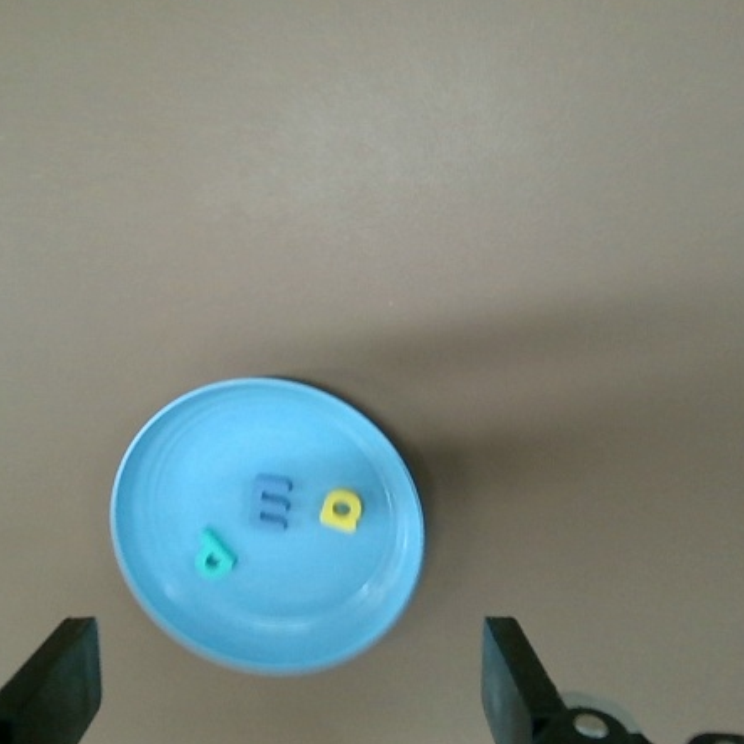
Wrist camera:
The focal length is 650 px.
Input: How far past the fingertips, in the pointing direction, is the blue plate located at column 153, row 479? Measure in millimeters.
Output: 250
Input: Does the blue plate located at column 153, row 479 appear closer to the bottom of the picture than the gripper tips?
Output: no
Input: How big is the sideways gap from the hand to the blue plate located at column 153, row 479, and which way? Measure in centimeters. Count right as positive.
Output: -10.5
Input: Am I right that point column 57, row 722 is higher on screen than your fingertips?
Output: no
